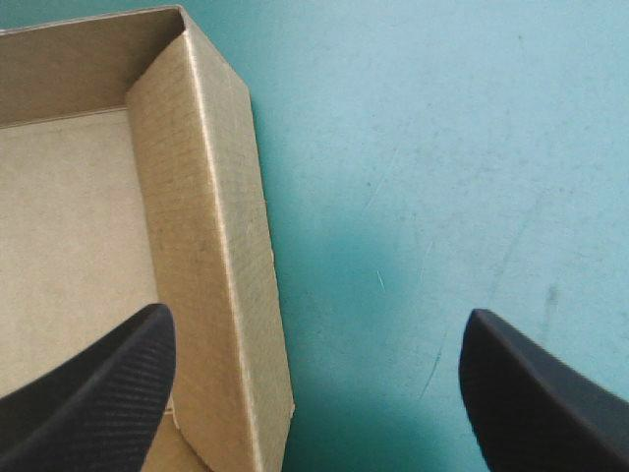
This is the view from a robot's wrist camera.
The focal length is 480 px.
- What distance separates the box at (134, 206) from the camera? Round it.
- 29 centimeters
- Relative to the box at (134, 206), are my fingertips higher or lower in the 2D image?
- Lower
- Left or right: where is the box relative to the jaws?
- Left
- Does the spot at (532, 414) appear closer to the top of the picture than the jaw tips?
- No
